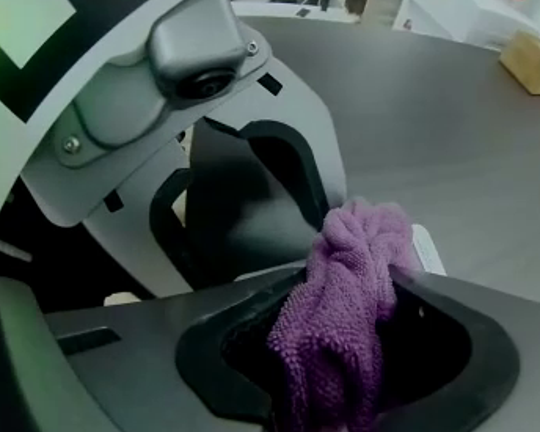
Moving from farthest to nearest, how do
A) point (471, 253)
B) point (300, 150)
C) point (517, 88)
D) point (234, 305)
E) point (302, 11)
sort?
point (302, 11) → point (517, 88) → point (471, 253) → point (300, 150) → point (234, 305)

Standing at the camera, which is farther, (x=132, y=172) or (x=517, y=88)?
(x=517, y=88)

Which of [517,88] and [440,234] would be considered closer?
[440,234]

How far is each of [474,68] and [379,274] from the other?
0.429 m

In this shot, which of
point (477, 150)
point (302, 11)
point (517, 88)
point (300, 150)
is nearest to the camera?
point (300, 150)

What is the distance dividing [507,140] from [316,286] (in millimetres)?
315

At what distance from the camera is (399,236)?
10.3cm

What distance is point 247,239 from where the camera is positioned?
17.0 centimetres

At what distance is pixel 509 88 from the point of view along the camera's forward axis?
0.229 metres

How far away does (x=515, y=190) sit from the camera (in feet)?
0.549

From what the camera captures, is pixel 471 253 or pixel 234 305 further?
pixel 471 253

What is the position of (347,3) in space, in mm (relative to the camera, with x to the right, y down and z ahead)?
(540, -1749, 1391)

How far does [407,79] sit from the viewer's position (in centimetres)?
23.0

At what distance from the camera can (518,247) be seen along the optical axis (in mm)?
148

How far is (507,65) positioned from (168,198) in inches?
23.14

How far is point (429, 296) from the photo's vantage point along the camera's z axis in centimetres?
7.2

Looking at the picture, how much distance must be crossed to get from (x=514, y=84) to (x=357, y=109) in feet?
1.240

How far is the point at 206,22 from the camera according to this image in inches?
2.02

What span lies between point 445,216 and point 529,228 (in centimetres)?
11.2

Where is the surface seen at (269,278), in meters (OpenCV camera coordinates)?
(-0.001, 0.025, 0.100)

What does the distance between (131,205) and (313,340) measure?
3.18 inches

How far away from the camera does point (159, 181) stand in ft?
0.311

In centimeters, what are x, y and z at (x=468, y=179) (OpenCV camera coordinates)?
(18.9, -2.5, 17.6)
